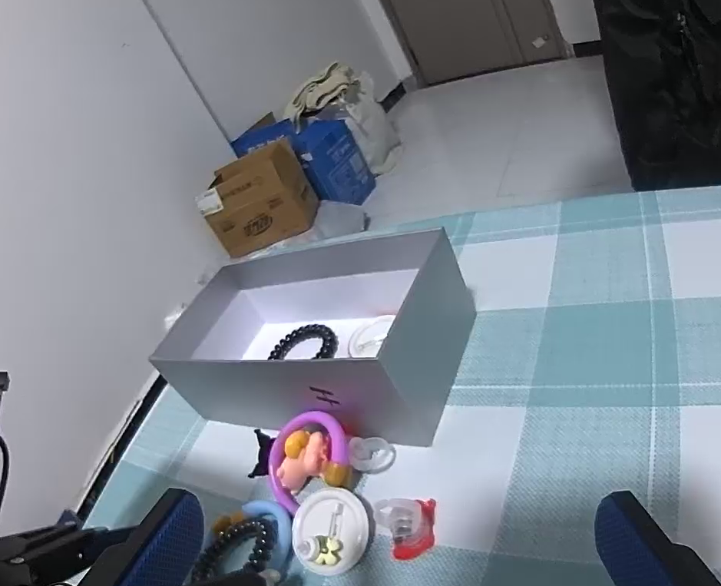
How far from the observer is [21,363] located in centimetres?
84.8

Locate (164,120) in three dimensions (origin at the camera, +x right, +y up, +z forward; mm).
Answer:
(-563, 507, 1216)

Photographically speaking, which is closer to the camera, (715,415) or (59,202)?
(715,415)

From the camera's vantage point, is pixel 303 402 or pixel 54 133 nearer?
pixel 303 402

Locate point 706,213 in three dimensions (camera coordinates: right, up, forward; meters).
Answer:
(0.224, 0.061, 0.248)

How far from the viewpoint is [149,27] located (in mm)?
1150

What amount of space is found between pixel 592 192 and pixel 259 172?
0.835m

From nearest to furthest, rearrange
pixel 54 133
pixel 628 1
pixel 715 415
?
1. pixel 715 415
2. pixel 628 1
3. pixel 54 133

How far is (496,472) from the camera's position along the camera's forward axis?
0.190 meters

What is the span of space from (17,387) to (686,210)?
3.796ft

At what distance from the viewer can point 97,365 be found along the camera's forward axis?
1.012 metres

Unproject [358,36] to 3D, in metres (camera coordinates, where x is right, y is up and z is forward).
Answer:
(-0.037, 1.311, 2.159)

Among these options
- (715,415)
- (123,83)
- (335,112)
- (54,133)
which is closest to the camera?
(715,415)

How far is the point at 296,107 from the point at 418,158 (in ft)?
1.559

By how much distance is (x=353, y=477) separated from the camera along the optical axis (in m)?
0.224

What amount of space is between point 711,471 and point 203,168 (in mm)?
1417

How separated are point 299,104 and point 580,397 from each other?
4.919ft

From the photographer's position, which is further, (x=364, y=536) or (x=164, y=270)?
(x=164, y=270)

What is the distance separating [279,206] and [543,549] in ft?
3.750

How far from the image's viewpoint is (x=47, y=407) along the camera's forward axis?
0.886m

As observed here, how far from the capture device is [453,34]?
222.2 centimetres

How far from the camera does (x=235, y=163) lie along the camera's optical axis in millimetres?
1318

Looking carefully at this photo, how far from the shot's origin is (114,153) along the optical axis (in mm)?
1081
